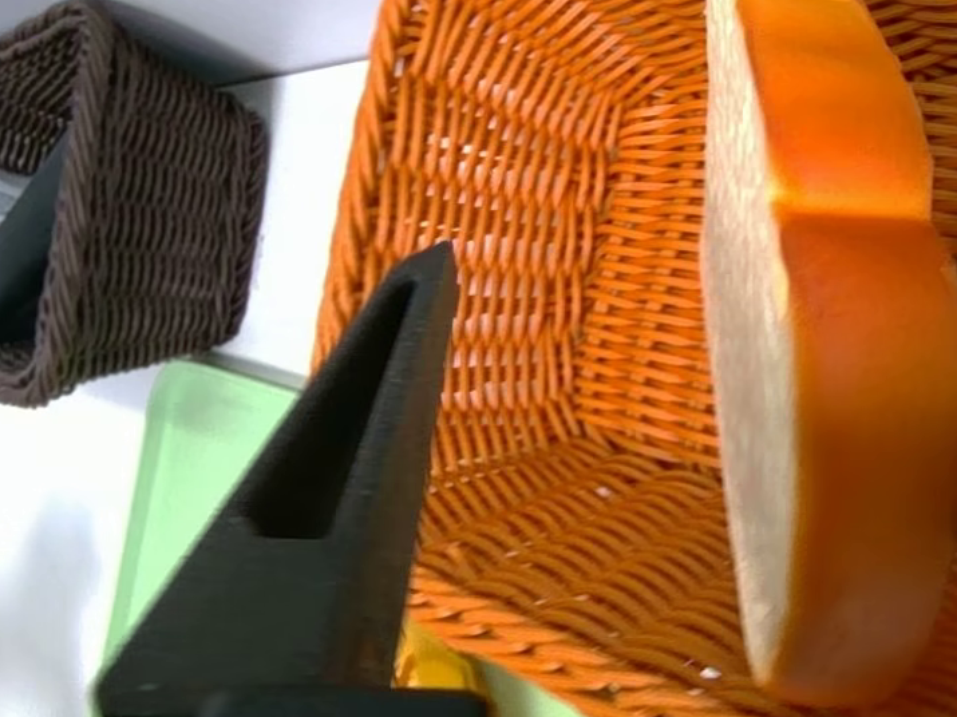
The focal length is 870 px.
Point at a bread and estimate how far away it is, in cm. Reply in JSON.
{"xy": [839, 348], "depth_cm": 10.2}
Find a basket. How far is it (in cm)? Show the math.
Position in the image: (143, 301)
Edge pixels: (61, 394), (120, 30)
Size in pixels = sqrt((120 - 61)**2 + (394 - 30)**2) = 369 px
Real size ~ 17.2 cm
Distance from the camera = focal length * real size / size in pixels = 870 * 17.2 / 369 = 40.6 cm
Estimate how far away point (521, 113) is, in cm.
28.1
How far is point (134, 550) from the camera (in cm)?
50.9
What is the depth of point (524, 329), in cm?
28.3
